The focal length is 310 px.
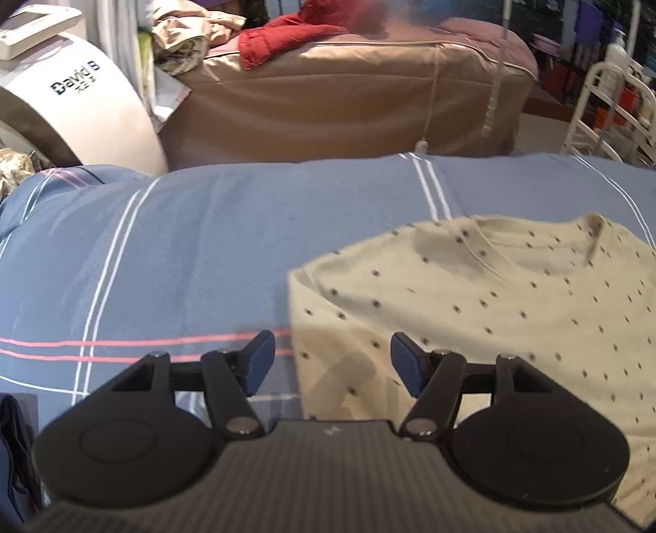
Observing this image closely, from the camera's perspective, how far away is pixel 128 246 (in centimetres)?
25.0

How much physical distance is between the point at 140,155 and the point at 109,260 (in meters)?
0.60

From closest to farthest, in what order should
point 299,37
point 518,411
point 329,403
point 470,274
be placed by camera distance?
point 518,411
point 329,403
point 470,274
point 299,37

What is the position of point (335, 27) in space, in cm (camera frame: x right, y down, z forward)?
(0.7, -73.5, 72.5)

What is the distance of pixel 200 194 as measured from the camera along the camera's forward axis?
284mm

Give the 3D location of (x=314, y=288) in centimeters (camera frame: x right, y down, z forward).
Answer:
(-1.3, 1.5, 21.2)

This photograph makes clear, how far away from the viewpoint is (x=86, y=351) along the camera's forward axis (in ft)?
0.62

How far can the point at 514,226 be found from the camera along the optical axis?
23.4 centimetres

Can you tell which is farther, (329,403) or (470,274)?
(470,274)

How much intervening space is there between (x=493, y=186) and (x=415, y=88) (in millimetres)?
683

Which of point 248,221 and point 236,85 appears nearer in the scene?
point 248,221

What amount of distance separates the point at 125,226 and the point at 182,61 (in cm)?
73.7

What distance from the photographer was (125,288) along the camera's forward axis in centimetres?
22.5

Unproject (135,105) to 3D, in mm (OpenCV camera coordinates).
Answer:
(-553, -451, 630)

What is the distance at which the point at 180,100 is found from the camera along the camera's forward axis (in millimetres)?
743

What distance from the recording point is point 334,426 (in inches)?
2.41

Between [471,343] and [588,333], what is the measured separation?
10.7 centimetres

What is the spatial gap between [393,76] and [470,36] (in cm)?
41.4

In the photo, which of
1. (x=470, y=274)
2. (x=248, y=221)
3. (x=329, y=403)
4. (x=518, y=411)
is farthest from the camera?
(x=248, y=221)

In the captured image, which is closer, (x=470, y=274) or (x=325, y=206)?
(x=470, y=274)

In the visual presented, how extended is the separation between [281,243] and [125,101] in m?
0.75

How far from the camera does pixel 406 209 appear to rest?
263 millimetres

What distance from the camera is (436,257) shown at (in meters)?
0.22
